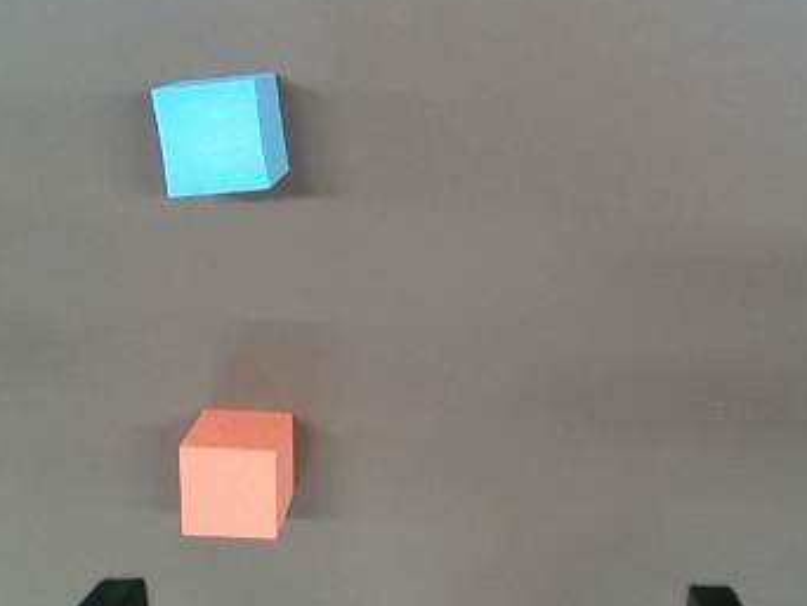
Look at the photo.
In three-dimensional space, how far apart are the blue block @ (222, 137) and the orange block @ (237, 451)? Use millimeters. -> 194
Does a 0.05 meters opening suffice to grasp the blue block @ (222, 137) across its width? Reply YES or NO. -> NO
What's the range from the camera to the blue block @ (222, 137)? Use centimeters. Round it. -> 51
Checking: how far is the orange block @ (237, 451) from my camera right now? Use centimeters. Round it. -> 56
